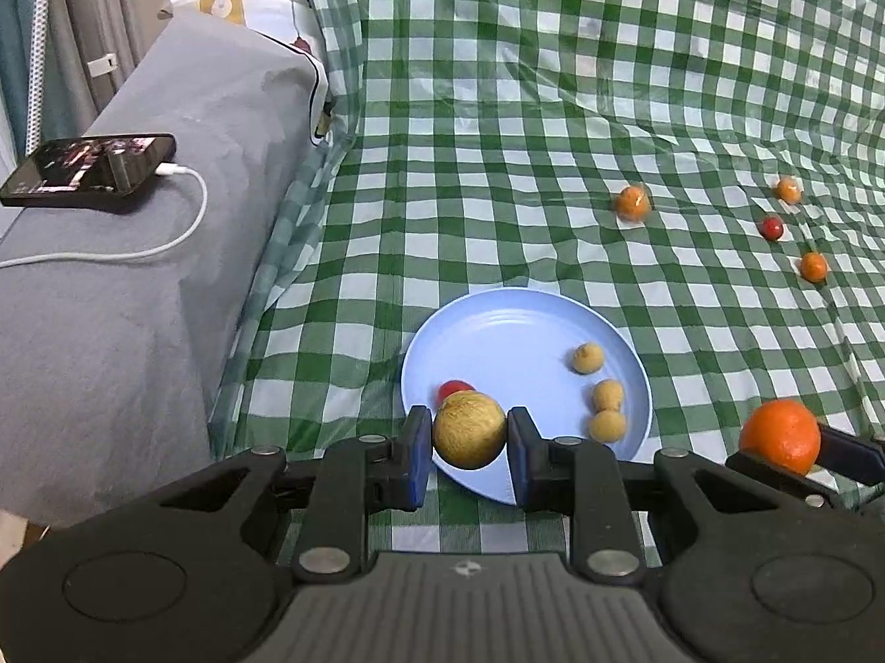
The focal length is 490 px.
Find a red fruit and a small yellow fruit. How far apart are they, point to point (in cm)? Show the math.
Red fruit: pixel (772, 226), depth: about 53.8 cm
Small yellow fruit: pixel (472, 423), depth: about 12.7 cm
Gap in the image plane: about 40.7 cm
Depth gap = 53.8 - 12.7 = 41.1 cm
Distance = sqrt(gap in the image plane^2 + depth gap^2) = sqrt(40.7^2 + 41.1^2) = 57.8 cm
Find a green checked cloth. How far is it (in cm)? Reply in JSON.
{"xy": [542, 36], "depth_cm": 59.7}
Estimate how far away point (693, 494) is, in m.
0.075
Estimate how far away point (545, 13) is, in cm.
58.4
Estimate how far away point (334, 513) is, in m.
0.071
